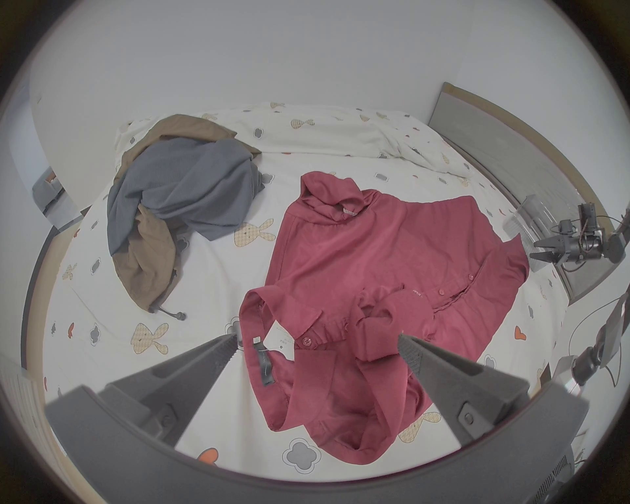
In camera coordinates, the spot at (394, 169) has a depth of 50.6 centimetres.
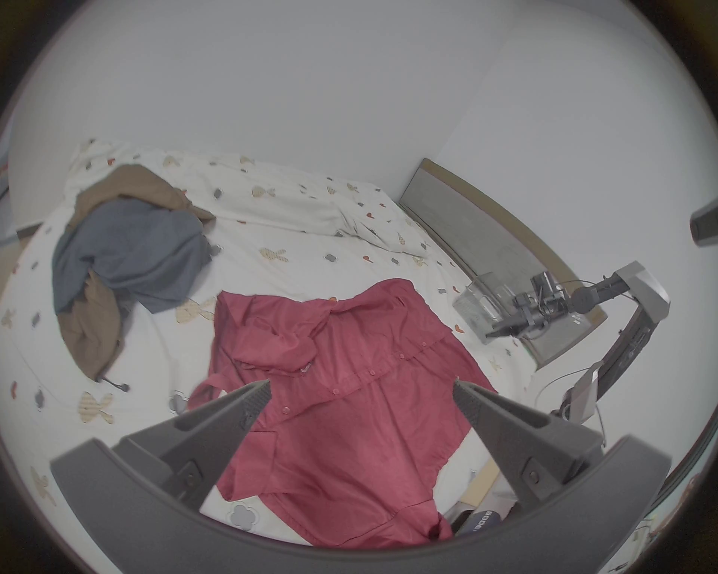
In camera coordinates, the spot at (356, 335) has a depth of 42.0 centimetres.
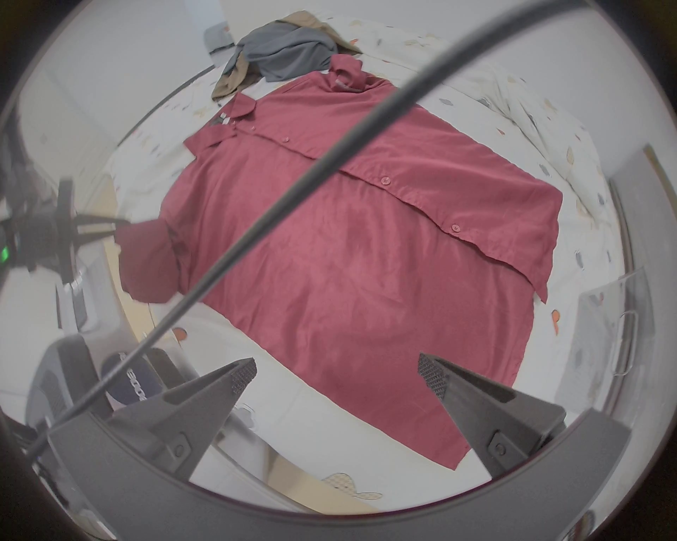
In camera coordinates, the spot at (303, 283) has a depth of 19.2 centimetres.
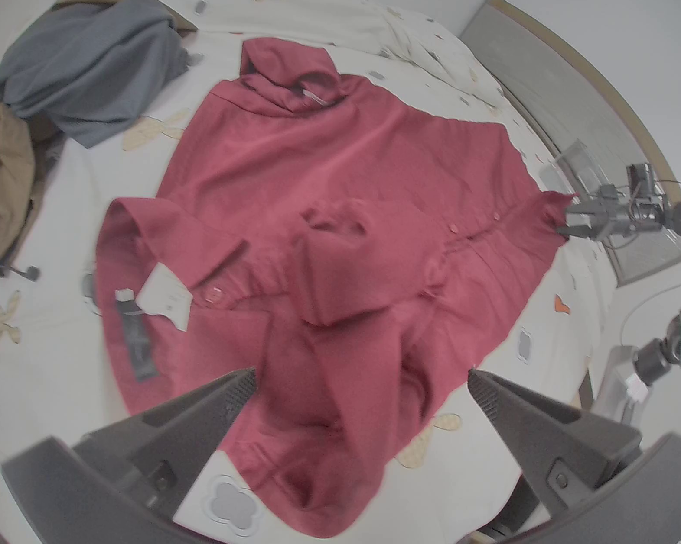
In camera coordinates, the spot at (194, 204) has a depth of 15.8 centimetres.
